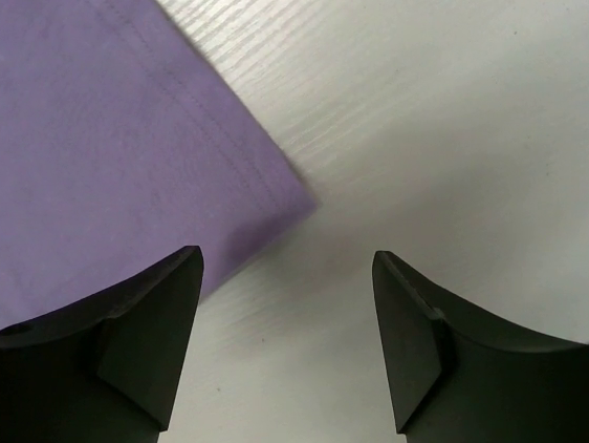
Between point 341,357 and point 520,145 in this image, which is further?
point 341,357

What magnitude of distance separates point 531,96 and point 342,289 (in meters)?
0.110

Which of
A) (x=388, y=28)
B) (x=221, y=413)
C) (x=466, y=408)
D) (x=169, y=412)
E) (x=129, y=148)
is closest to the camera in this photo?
(x=466, y=408)

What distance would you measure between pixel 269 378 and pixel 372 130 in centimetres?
13.2

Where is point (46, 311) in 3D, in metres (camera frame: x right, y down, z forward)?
(-0.126, 0.046, 0.210)

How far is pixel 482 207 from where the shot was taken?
6.62 inches

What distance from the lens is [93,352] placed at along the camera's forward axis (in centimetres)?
7.6

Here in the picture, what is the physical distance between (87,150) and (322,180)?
10.3 centimetres

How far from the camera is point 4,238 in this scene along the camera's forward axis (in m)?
0.198

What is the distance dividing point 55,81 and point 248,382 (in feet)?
0.541

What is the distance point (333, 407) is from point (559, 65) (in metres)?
0.183

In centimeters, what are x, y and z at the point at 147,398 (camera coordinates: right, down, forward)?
(-3.6, 4.4, 10.2)

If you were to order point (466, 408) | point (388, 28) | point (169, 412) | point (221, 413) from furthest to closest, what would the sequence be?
1. point (221, 413)
2. point (388, 28)
3. point (169, 412)
4. point (466, 408)

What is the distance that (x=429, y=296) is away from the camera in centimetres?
9.8

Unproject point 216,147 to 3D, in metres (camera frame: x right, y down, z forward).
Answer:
(-0.033, -0.031, 0.172)

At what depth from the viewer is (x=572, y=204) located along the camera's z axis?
6.43 inches

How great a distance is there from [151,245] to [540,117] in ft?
0.566

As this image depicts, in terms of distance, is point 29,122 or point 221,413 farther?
point 221,413

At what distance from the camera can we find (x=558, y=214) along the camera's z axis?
0.543 feet

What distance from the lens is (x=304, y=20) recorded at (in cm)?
15.3

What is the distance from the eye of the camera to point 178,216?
18.5 centimetres

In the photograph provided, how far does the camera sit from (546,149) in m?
0.158

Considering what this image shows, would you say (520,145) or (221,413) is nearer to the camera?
(520,145)
